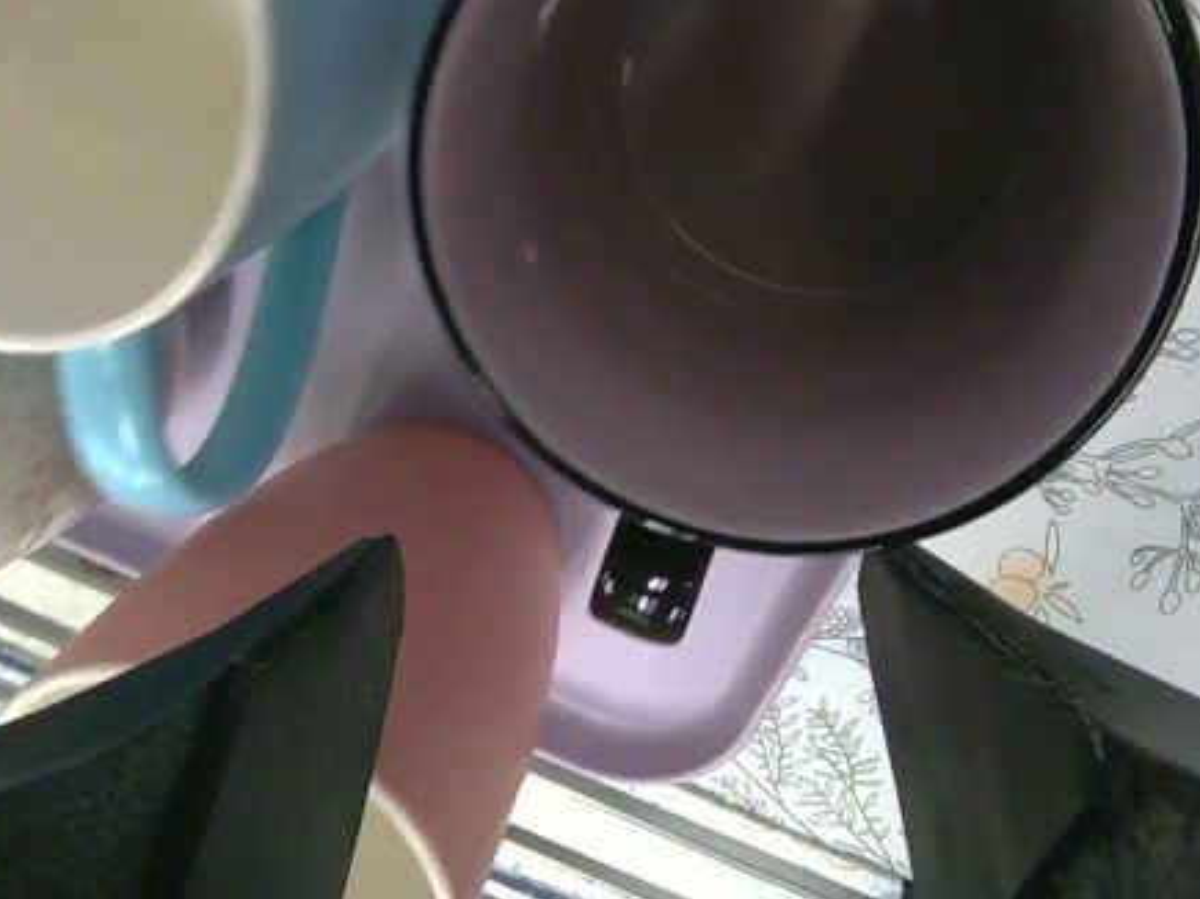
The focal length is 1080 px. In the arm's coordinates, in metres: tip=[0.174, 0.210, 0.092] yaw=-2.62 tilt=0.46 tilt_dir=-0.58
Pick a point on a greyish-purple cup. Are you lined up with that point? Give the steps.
Greyish-purple cup: pixel (812, 119)
Going straight down, the gripper lands at: (642, 536)
Offset right in the image ≈ 0.015 m
Offset up in the image ≈ 0.047 m
Image right, in the arm's axes = (cos(yaw), sin(yaw)) = (cos(-2.62), sin(-2.62)) = (-0.867, -0.498)
Image up, in the arm's axes = (-sin(yaw), cos(yaw)) = (0.498, -0.867)
Move = offset right · image right + offset up · image up = 0.015 · (-0.867, -0.498) + 0.047 · (0.498, -0.867) = (0.010, -0.048) m
Target = tip + move = (0.174, 0.210) + (0.010, -0.048) = (0.184, 0.162) m
Length of the move = √(0.010² + (-0.048)²) = 0.049 m
Lined up (within 0.02 m)? 0.049 ≥ 0.02, so no
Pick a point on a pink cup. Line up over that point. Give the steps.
Pink cup: pixel (434, 486)
Going straight down, the gripper lands at: (642, 536)
Offset right in the image ≈ -0.052 m
Offset up in the image ≈ -0.023 m (measured parallel to the ground, though from here the point appears above the landing spot)
Image right, in the arm's axes = (cos(yaw), sin(yaw)) = (cos(-2.62), sin(-2.62)) = (-0.867, -0.498)
Image up, in the arm's axes = (-sin(yaw), cos(yaw)) = (0.498, -0.867)
Move = offset right · image right + offset up · image up = -0.052 · (-0.867, -0.498) + (-0.023) · (0.498, -0.867) = (0.034, 0.046) m
Target = tip + move = (0.174, 0.210) + (0.034, 0.046) = (0.208, 0.256) m
Length of the move = √(0.034² + 0.046²) = 0.057 m
Lined up before moving (within 0.02 m)? 0.057 ≥ 0.02, so no
